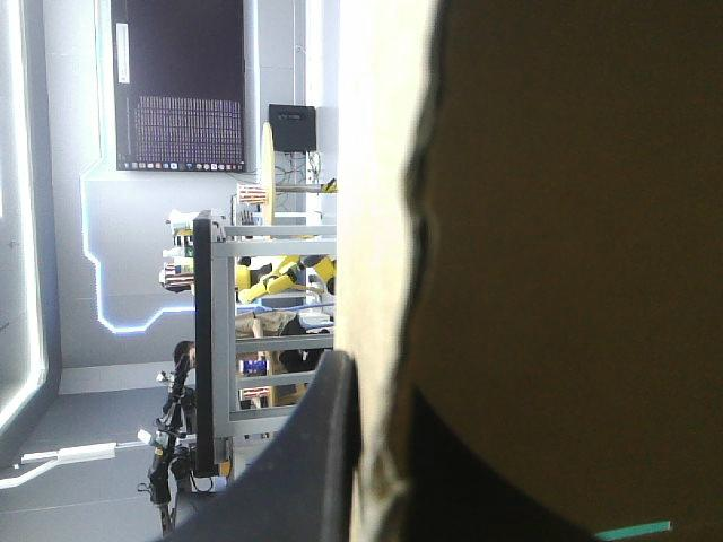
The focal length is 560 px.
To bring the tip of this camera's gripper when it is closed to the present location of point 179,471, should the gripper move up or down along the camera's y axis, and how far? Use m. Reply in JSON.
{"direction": "down", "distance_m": 0.725}

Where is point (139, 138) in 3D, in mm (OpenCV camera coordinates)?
(-2017, -974, 5213)

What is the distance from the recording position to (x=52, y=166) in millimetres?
5215

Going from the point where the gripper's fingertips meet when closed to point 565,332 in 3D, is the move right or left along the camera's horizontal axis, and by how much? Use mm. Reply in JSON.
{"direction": "right", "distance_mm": 37}

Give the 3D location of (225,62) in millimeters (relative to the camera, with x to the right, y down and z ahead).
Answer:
(-1215, -1667, 5177)

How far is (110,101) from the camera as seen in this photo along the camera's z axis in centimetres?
512.5

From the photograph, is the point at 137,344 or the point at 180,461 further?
the point at 137,344

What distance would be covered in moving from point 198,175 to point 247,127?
0.665 meters

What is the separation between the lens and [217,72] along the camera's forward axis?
17.010 ft

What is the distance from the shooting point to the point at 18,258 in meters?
5.004

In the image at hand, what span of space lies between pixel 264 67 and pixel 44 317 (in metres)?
3.136

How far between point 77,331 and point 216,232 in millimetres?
4685

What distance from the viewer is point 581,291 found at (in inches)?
4.05

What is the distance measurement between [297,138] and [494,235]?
505.3 cm

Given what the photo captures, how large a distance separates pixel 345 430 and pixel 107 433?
5.568 m

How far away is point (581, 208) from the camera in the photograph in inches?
3.93

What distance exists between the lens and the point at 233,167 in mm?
5354

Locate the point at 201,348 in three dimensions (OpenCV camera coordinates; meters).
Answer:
(-0.437, 0.297, 1.576)

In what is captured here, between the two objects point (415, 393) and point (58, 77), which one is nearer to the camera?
point (415, 393)

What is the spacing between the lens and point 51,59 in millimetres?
5019

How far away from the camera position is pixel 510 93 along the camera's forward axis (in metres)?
0.094

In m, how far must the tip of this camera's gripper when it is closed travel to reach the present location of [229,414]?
1.683

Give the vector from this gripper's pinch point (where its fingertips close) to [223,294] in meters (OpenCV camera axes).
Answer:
(-0.386, 0.115, 1.482)

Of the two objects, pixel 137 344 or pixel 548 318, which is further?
pixel 137 344

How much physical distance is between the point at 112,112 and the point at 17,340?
7.310ft

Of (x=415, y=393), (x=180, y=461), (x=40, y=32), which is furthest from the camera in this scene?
(x=40, y=32)

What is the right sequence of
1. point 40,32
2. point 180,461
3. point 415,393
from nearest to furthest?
1. point 415,393
2. point 180,461
3. point 40,32
